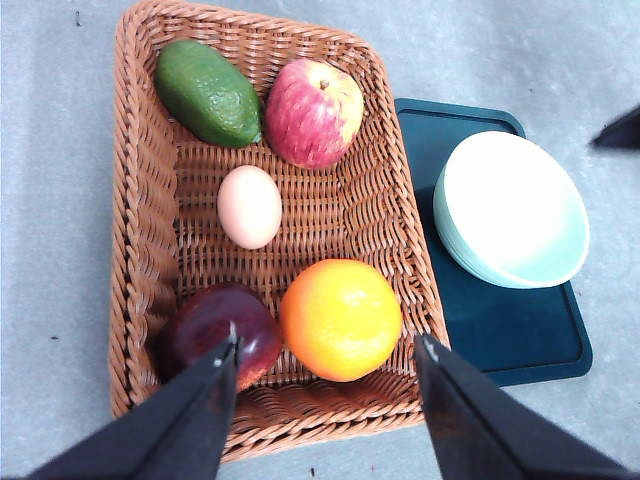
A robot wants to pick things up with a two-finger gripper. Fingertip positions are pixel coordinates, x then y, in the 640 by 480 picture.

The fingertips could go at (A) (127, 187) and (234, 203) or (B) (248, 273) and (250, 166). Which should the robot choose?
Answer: B

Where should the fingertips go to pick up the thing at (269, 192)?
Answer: [[198, 214], [288, 218]]

